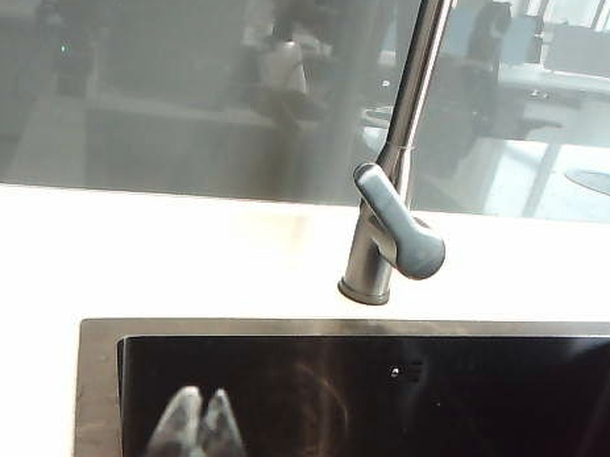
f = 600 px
Operator: How deep is the faucet at pixel 389,240 relative to the fingertips, in the gripper's pointing direction? Report lengths in cm.
Robot: It's 32.1 centimetres.
Operator: lateral delta fingertips to the faucet at pixel 389,240
Report lengths in cm.
Robot: Maybe 10.6 centimetres to the right.
